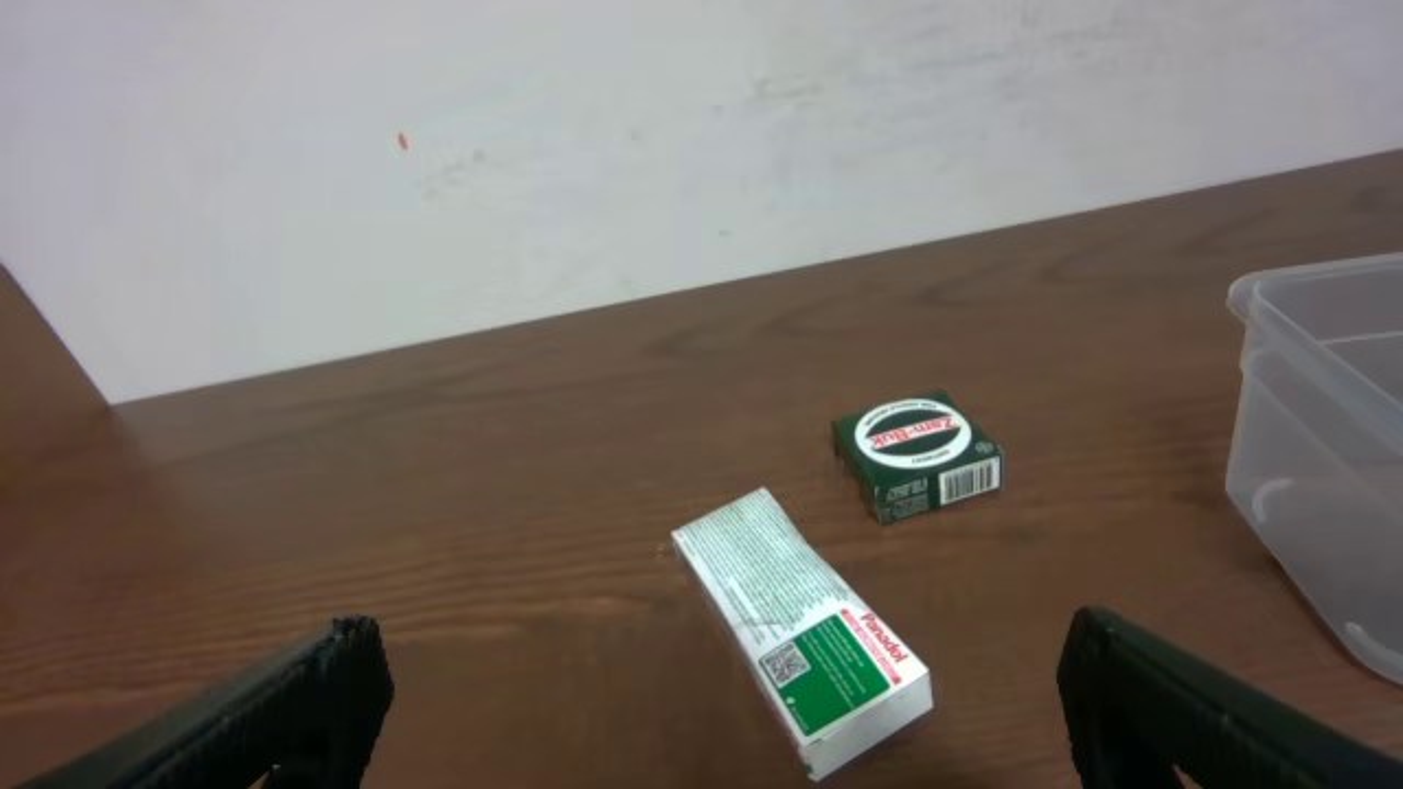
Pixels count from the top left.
**Which image half, left or right, should the arm drop a lid in so it is on the other side from the green Zam-Buk box located at (924, 459)?**
left

**To approach the green Zam-Buk box located at (924, 459), should a gripper at the image's centre head right or left in the picture?**
right

